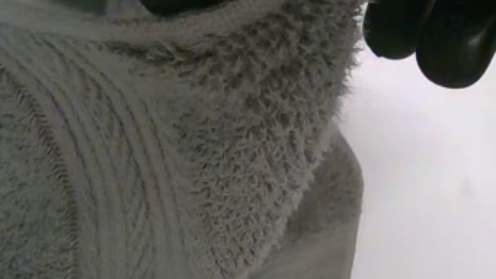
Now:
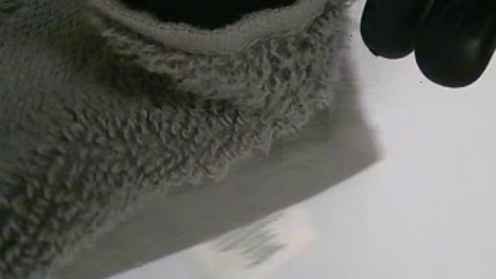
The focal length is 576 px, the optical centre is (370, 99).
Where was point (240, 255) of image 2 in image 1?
out of view
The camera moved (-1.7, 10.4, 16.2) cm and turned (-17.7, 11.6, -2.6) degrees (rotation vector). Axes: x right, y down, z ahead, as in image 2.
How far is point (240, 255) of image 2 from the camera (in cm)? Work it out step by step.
Same point in image 1: out of view, so can't triangulate
Depth ≈ 19.8 cm
